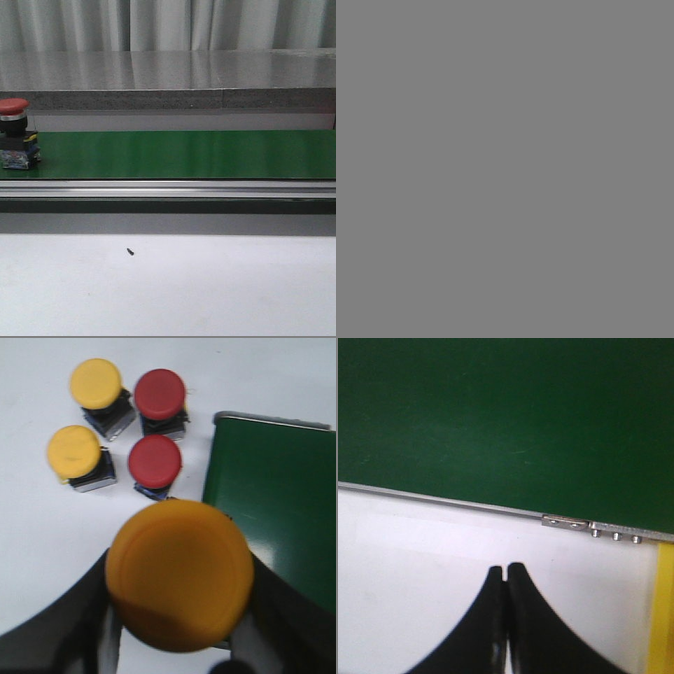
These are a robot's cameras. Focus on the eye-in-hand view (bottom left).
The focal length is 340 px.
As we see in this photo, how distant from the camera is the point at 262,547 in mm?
232

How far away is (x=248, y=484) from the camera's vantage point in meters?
0.237

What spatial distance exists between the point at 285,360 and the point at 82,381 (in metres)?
0.196

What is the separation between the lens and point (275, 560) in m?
0.230

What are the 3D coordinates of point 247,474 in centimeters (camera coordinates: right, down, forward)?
(5.5, -2.2, 23.8)

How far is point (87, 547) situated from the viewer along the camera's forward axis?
1.002 feet

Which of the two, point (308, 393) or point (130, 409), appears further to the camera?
point (308, 393)

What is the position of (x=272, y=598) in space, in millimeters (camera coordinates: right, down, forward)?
(26, 23, 85)

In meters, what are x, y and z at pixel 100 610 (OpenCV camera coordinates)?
(-0.017, 0.026, 0.089)

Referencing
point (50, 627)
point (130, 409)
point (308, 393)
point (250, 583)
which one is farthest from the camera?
point (308, 393)

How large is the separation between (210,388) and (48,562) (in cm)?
21.7

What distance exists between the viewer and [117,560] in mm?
93

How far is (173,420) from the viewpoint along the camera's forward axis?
27.7 cm

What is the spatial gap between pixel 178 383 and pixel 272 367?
0.421 feet

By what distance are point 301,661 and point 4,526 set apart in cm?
29.8

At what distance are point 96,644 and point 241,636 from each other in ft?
0.142

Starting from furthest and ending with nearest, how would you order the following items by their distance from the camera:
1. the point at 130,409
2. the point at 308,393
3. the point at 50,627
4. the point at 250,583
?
the point at 308,393 → the point at 130,409 → the point at 250,583 → the point at 50,627

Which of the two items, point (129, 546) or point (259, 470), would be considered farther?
point (259, 470)

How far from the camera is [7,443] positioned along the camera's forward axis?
32.2 centimetres

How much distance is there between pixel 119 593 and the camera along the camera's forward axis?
9.1 centimetres

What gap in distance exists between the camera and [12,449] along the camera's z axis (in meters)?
0.321

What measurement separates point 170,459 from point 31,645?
181 millimetres

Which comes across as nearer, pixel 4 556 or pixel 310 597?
pixel 310 597
